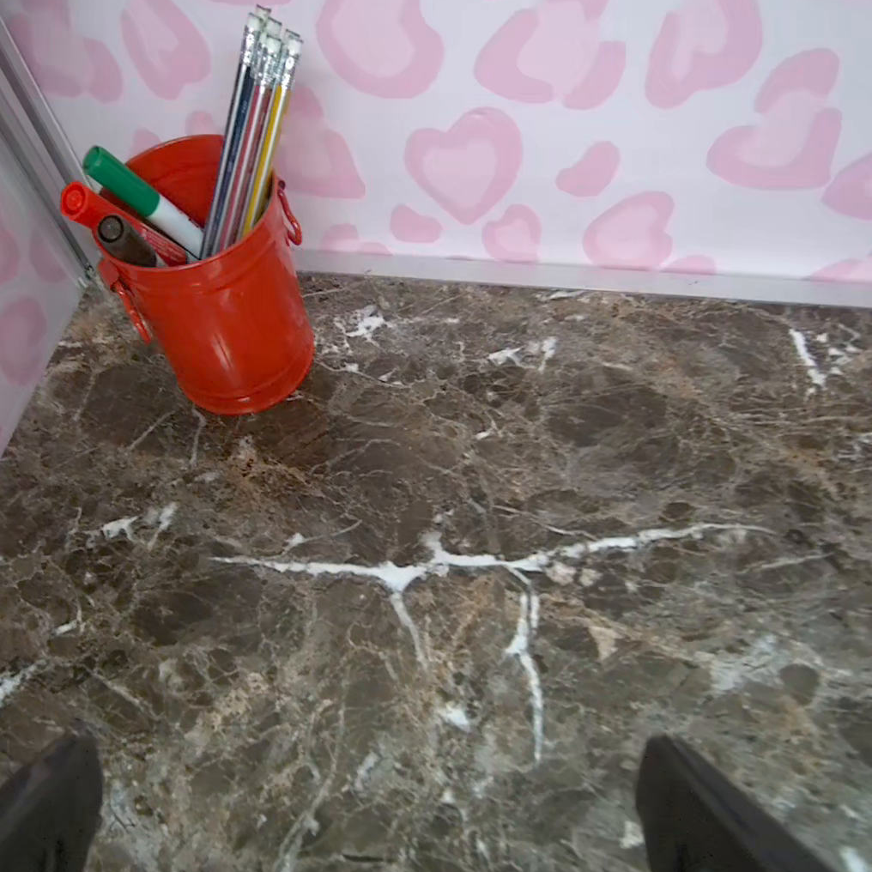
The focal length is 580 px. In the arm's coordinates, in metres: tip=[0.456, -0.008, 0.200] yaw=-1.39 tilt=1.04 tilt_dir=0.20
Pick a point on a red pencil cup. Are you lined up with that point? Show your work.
Red pencil cup: at (224, 311)
Where the gripper would land if lowered vertically: (383, 810)
Error right in the image ≈ -0.075 m
Error up in the image ≈ 0.201 m
Image right, in the arm's axes = (cos(yaw), sin(yaw)) = (cos(-1.39), sin(-1.39)) = (0.180, -0.984)
Image up, in the arm's axes = (-sin(yaw), cos(yaw)) = (0.984, 0.180)
Move = error right × image right + error up × image up = -0.075 × (0.180, -0.984) + 0.201 × (0.984, 0.180) = (0.184, 0.110) m
Goal = tip + move = (0.456, -0.008) + (0.184, 0.110) = (0.640, 0.102) m
Length of the move = √(0.184² + 0.110²) = 0.214 m
Lined up (within 0.02 m)? 0.214 ≥ 0.02, so no
